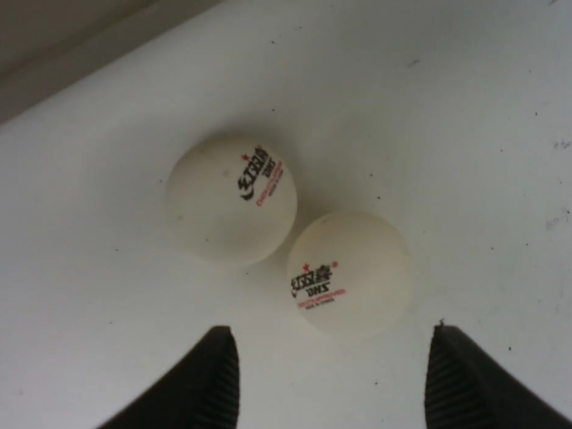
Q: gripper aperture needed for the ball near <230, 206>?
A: Roughly 0.037 metres
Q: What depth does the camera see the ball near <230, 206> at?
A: Roughly 0.149 metres
